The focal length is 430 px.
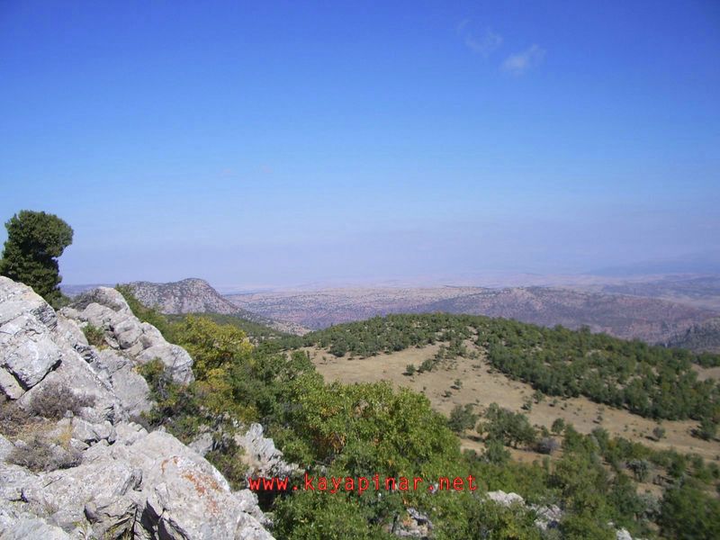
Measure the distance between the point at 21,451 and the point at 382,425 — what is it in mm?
12513

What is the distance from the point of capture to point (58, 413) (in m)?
15.6

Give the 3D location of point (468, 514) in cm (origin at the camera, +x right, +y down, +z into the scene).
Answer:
(543, 1224, 2153)

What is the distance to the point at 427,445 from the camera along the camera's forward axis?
58.3ft

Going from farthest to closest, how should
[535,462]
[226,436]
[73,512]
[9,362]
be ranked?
[535,462] > [226,436] > [9,362] > [73,512]

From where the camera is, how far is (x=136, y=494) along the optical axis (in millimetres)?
12680

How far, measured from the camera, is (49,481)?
11984mm

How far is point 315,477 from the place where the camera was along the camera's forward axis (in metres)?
17.5

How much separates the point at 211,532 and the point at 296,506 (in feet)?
13.9

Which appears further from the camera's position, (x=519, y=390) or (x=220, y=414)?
(x=519, y=390)

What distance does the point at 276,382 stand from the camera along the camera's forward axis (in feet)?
107

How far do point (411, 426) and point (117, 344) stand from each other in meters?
21.8

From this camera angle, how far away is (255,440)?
85.2 ft

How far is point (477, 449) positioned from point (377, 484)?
34.4m

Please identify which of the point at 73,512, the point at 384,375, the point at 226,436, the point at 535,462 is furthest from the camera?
the point at 384,375

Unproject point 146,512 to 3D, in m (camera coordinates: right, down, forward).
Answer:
(-6.15, 6.98, 12.37)

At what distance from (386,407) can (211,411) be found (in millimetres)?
11260

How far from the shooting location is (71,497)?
1185 cm

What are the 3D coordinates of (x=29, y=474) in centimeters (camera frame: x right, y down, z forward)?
(-930, 575, 1209)

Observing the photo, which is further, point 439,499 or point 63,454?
point 439,499

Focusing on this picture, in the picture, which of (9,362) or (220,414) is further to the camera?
(220,414)

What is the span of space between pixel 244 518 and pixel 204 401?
12.5 meters

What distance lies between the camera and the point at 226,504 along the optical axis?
12961 millimetres
